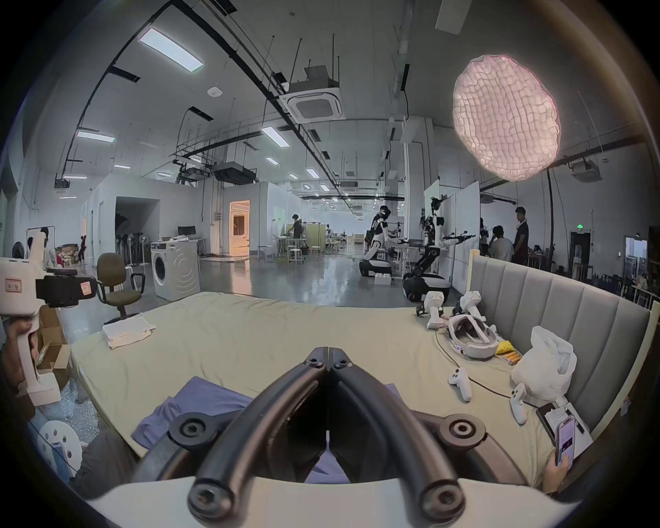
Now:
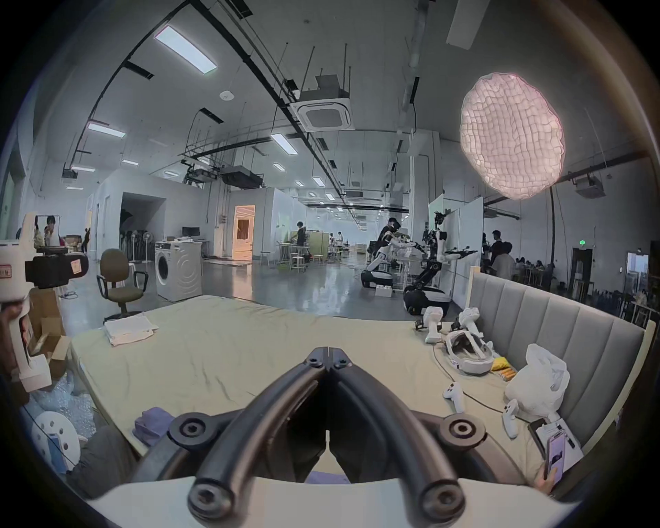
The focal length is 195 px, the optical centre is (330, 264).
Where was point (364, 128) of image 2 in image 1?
[355, 117]
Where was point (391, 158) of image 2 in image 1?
[384, 146]
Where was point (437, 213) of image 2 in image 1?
[433, 199]
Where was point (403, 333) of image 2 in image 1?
[404, 320]
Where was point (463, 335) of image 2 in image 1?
[465, 319]
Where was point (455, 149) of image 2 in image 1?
[448, 135]
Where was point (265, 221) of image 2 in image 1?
[260, 215]
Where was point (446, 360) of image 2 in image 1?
[449, 345]
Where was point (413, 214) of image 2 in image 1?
[409, 201]
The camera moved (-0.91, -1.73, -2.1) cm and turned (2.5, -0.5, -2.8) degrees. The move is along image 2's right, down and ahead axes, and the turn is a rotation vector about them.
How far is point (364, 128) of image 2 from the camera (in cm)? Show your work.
Match in image 1: (355, 117)
Lens distortion: too large to triangulate
Depth ≈ 565.6 cm
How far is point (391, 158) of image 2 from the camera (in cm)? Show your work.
Match in image 1: (384, 146)
Lens distortion: too large to triangulate
Depth ≈ 677.4 cm
